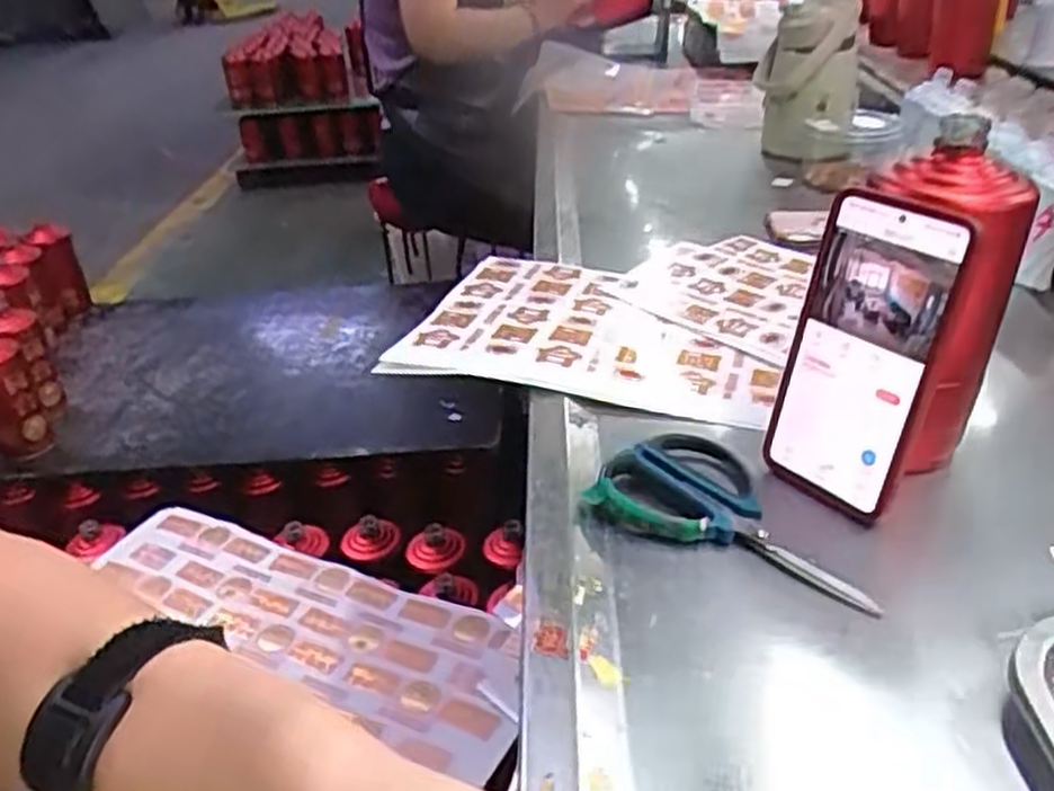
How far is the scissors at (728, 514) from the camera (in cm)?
48.7
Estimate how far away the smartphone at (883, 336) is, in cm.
47.7
